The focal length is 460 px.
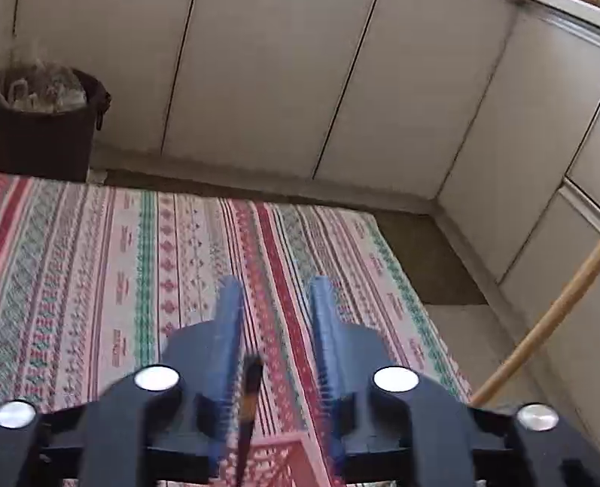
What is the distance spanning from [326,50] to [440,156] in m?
0.475

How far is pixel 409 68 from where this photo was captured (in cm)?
107.4

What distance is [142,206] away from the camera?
53.4cm

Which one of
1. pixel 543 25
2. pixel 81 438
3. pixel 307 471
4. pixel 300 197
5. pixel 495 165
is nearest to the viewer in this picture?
pixel 81 438

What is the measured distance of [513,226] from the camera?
1052mm

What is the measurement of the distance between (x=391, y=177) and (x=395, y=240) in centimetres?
17.9

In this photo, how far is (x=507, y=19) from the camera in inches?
40.58

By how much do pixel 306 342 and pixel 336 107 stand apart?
0.777 metres

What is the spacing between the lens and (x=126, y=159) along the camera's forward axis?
3.521 ft

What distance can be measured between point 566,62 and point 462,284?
625 mm

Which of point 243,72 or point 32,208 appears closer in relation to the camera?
point 32,208

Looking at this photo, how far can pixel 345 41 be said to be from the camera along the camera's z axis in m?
0.997

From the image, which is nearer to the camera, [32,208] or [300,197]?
[32,208]

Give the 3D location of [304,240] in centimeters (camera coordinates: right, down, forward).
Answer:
(0.6, -0.4, 59.5)

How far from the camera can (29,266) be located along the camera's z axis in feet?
1.331

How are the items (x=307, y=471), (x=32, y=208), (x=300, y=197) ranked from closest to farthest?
(x=307, y=471) < (x=32, y=208) < (x=300, y=197)

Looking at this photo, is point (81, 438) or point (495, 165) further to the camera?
point (495, 165)

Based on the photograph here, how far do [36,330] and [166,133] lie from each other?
30.65 inches

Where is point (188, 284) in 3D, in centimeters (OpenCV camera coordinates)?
(-11.4, 4.4, 47.0)

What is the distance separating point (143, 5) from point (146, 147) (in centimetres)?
34.8

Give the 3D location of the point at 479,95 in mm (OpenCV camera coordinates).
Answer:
(496, -390, 1163)

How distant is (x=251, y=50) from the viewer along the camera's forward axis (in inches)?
38.01

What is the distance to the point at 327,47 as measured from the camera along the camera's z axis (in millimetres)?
999
